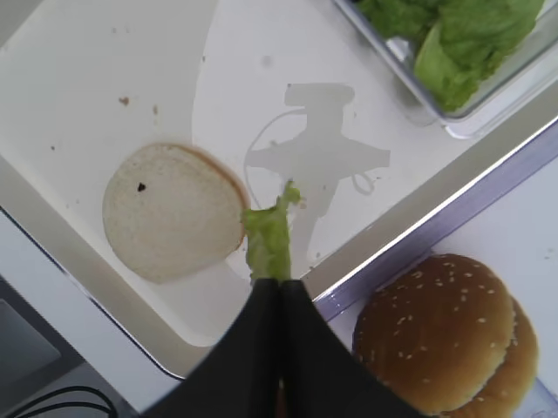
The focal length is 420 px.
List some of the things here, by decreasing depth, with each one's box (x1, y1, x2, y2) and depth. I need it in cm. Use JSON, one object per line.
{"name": "round bread slice", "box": [103, 144, 247, 283], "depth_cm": 26.2}
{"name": "white tray", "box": [0, 0, 558, 375], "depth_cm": 25.4}
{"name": "clear plastic container", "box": [334, 0, 558, 123], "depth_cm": 23.5}
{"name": "green lettuce", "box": [357, 0, 544, 111], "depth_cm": 21.4}
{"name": "round bread slice", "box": [442, 300, 539, 418], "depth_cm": 19.8}
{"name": "round bread slice", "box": [354, 254, 514, 415], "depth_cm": 19.5}

